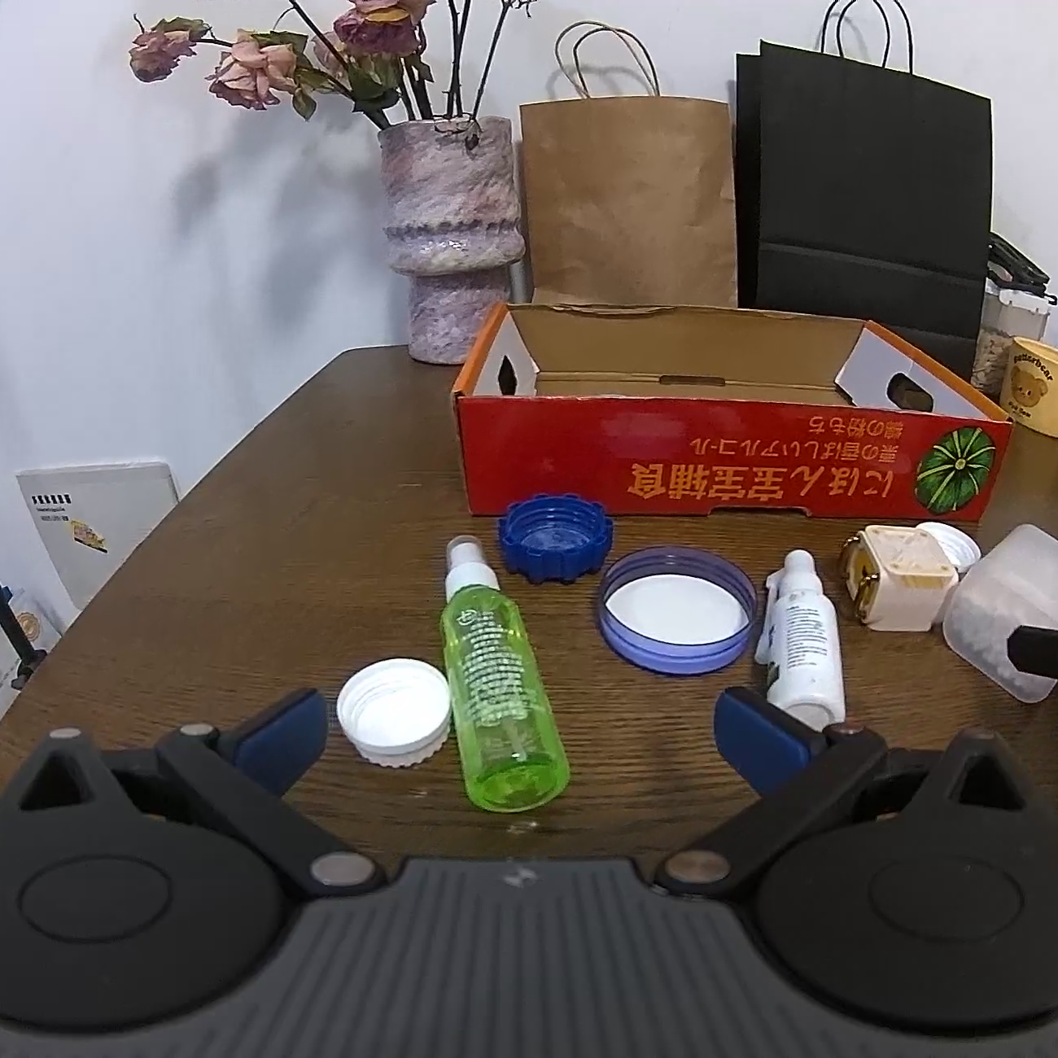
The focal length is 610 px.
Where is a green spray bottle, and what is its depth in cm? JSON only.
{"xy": [499, 679], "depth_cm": 19.4}
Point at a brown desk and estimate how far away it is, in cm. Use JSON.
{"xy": [332, 456], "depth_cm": 41.7}
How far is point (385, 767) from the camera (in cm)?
20.0
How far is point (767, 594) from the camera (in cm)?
25.7
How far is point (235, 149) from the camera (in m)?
0.550
